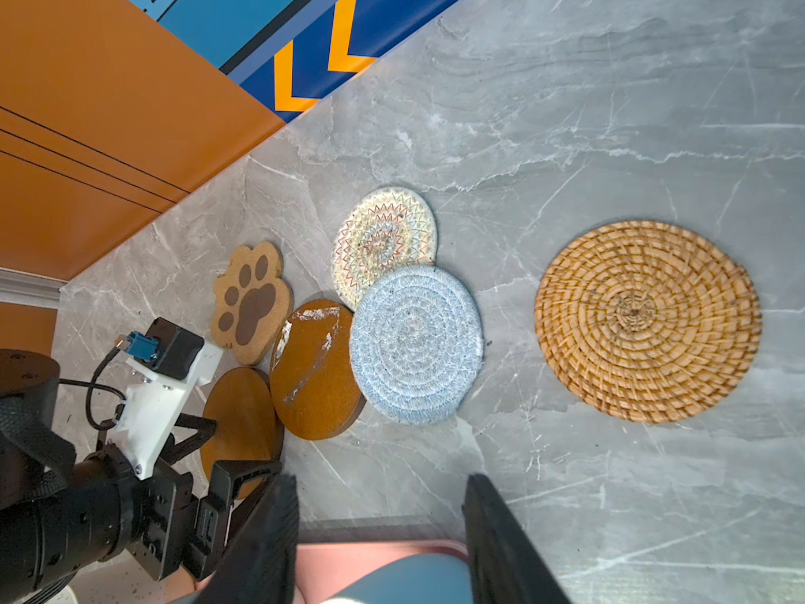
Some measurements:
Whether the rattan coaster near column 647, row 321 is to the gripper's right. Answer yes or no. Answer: Yes
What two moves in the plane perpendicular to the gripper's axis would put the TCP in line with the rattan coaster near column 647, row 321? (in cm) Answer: right 15, down 3
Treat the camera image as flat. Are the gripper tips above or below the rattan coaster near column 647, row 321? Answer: Below
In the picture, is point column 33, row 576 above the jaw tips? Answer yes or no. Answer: No
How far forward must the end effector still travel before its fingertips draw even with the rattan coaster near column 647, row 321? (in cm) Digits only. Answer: 12
